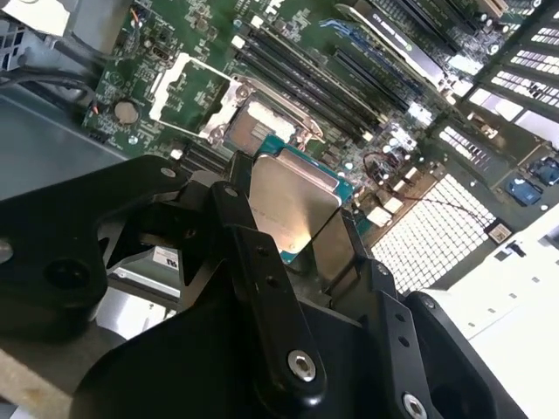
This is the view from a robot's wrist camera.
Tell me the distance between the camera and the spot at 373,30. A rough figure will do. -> approximately 228 mm
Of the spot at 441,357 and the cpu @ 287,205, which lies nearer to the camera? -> the spot at 441,357
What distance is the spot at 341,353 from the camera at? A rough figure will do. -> approximately 78 mm
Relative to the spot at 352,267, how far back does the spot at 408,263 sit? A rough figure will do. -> approximately 197 mm
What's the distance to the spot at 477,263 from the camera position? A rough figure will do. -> approximately 250 mm
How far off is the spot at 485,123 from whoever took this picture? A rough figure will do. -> approximately 287 mm
